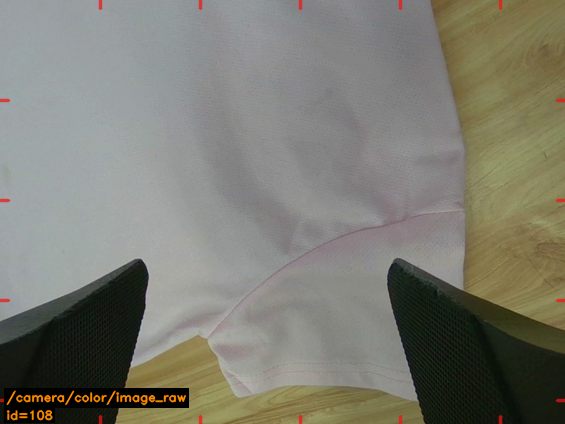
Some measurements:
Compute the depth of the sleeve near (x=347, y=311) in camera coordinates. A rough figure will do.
25 centimeters
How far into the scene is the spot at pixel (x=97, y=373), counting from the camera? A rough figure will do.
10 centimeters
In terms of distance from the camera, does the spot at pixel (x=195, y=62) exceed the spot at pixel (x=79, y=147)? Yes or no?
No
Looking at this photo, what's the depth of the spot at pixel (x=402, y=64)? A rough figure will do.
20 centimeters
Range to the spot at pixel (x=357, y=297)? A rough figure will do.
24 centimeters
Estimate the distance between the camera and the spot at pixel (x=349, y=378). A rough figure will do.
26 centimeters
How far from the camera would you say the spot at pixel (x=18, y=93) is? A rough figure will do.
27 centimeters
